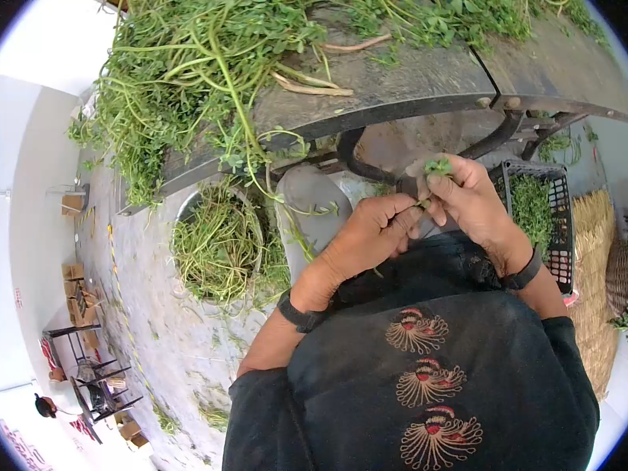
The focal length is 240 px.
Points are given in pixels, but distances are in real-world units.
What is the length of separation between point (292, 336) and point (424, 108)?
12.72 inches

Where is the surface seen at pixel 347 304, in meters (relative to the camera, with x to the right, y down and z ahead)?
(0.041, 0.086, 0.289)

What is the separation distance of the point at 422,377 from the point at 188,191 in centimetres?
145.2

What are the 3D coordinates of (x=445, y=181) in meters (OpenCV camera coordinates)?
(0.131, -0.055, 0.212)

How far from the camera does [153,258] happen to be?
1.374 meters

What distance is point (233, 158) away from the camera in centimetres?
28.5

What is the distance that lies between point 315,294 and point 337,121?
0.673ft

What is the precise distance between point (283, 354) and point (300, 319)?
0.052 meters

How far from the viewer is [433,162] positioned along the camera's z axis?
211 millimetres

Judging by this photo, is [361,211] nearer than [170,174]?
Yes

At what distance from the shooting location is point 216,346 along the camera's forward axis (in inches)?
46.49

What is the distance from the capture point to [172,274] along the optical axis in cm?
129.2

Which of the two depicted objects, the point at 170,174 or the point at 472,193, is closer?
the point at 472,193

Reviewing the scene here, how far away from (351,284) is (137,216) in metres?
1.714

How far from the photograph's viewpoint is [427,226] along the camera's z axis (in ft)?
1.305

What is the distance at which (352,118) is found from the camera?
0.879ft

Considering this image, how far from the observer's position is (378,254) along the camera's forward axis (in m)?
0.242

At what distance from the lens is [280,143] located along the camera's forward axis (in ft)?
0.996

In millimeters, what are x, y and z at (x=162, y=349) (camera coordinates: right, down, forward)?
(-1100, 821, 1361)
